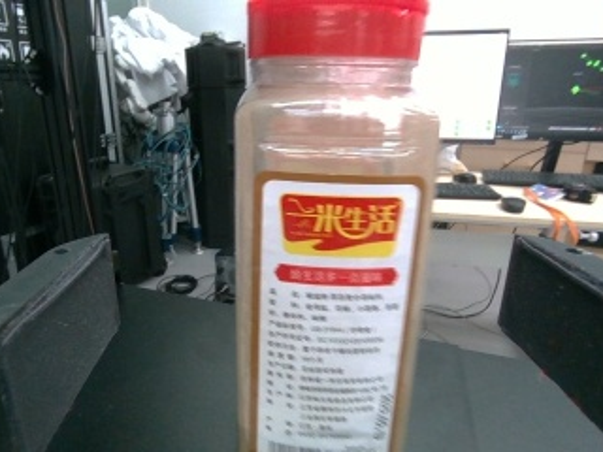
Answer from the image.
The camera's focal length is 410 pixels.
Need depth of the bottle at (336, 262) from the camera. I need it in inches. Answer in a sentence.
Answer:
The bottle at (336, 262) sits about 5.4 inches away.
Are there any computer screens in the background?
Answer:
Yes, there are screens on the desk in the background.
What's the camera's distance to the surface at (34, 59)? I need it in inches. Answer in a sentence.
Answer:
I'd estimate 40.3 inches.
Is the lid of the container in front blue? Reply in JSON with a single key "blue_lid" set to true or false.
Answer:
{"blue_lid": false}
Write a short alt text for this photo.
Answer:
A clear plastic container with a red lid and a Chinese label stands between two dark gripper jaws, with a cluttered workspace behind it.
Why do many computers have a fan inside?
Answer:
The fan moves air through the computer to carry heat away from parts such as the processor.
